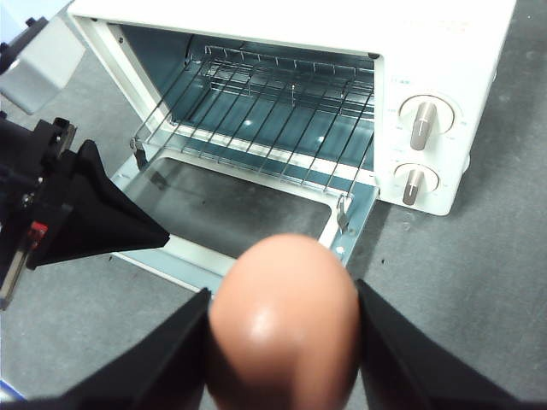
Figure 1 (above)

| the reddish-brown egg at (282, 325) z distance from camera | 3.6 inches. |
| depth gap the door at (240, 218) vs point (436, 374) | 14.5 inches. |
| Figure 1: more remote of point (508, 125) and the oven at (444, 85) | Point (508, 125). |
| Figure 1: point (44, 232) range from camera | 9.2 inches. |
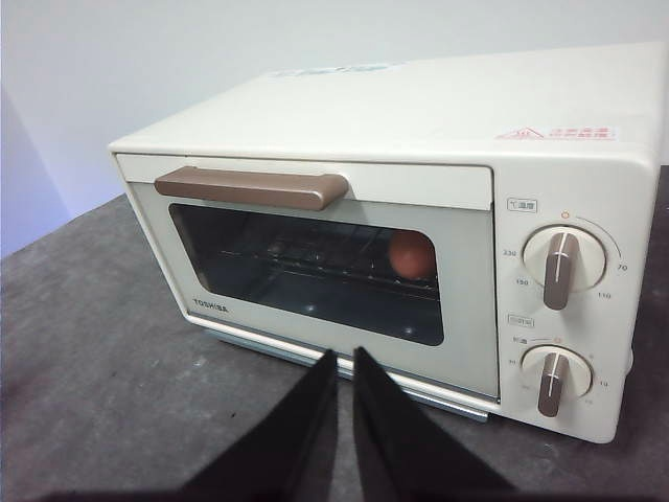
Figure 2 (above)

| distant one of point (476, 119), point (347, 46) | Point (347, 46). |
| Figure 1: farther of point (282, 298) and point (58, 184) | Point (58, 184). |
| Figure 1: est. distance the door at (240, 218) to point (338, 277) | 13.5 inches. |
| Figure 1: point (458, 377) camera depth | 2.8 inches. |
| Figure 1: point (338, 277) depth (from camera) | 4.0 inches. |
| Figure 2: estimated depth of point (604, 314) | 9.0 inches. |
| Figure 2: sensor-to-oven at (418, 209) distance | 9.9 inches. |
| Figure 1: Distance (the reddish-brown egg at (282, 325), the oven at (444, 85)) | 8.2 inches. |
